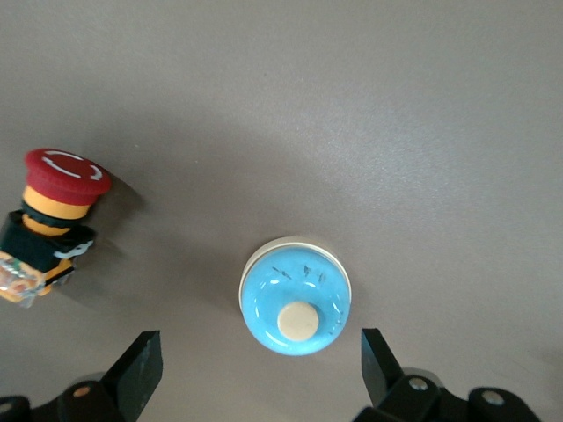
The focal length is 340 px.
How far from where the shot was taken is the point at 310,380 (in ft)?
0.695

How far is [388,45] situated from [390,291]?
0.455 feet

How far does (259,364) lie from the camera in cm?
21.0

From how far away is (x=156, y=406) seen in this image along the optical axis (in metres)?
0.214

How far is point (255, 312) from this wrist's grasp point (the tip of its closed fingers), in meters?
0.013

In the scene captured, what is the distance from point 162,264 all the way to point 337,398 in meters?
0.138

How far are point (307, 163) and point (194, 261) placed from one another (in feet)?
0.284

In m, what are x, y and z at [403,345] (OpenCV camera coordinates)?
(0.074, 0.082, 0.209)

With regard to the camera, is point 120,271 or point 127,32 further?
point 120,271

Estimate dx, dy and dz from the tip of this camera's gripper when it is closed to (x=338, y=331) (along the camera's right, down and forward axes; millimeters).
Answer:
(39, 3, 14)

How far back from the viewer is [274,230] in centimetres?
19.7

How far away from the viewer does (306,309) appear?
0.164 metres

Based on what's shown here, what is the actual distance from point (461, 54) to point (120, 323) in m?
0.249

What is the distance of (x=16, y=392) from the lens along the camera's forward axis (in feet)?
0.693

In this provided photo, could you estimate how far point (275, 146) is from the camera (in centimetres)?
18.9

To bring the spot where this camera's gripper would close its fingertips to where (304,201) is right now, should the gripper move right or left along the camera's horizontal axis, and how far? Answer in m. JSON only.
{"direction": "right", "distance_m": 0.023}

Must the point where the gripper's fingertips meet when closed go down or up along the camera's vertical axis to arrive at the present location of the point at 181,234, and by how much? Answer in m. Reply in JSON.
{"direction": "up", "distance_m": 0.047}

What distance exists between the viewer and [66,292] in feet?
0.659

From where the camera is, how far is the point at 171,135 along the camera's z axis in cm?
18.7

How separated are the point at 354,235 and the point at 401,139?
0.196ft

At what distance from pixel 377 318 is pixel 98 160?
0.612 feet

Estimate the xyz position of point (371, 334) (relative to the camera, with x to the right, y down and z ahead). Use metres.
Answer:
(0.036, 0.051, 0.140)

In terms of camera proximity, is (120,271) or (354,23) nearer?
(354,23)

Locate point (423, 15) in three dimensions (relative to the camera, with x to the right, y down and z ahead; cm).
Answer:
(7.4, -10.4, 17.9)
